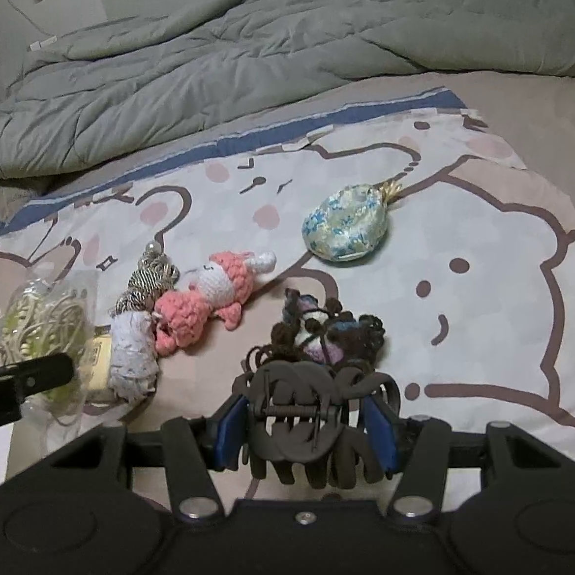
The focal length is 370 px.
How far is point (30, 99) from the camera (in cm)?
57.1
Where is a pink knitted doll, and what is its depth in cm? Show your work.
Location: (223, 286)
Edges: (195, 278), (235, 327)
Span in pixels = √((235 - 195)² + (327 - 278)²) = 63 px
True span ≈ 5.9 cm
Depth = focal length × true span / span in pixels = 370 × 5.9 / 63 = 34.7 cm
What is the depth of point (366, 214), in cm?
34.2
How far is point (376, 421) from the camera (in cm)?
11.3
